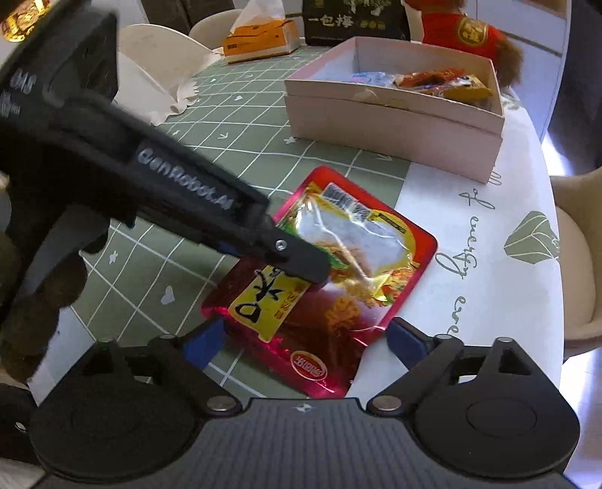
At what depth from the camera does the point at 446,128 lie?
18.6 cm

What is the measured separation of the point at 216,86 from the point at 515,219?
513mm

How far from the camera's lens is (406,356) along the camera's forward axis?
0.109m

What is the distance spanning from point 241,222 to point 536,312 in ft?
0.601

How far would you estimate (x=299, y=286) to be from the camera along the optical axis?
0.510 feet

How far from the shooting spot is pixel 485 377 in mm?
58

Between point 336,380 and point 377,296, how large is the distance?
52 mm

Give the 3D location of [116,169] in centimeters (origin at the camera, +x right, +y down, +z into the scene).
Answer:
(-5.1, -2.3, 6.1)

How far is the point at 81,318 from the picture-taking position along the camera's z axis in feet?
0.655

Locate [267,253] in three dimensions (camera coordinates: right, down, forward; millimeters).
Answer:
(-16, 0, 123)

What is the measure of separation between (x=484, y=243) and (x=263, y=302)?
0.517 ft

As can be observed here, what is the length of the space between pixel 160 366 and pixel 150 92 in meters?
0.503

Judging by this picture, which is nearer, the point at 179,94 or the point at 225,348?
the point at 225,348

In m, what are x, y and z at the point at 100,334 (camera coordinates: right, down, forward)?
(-0.174, 0.069, 0.187)

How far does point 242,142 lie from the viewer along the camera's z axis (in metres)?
0.297

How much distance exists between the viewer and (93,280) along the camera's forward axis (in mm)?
223

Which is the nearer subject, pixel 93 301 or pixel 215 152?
pixel 93 301

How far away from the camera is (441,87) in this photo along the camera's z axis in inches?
8.83

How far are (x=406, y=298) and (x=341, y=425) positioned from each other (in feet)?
0.383

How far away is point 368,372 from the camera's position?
0.469 feet

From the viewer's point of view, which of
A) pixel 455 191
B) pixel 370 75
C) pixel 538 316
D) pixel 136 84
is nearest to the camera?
pixel 538 316

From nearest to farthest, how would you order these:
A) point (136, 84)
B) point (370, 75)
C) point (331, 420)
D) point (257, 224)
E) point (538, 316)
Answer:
point (331, 420) → point (257, 224) → point (538, 316) → point (370, 75) → point (136, 84)
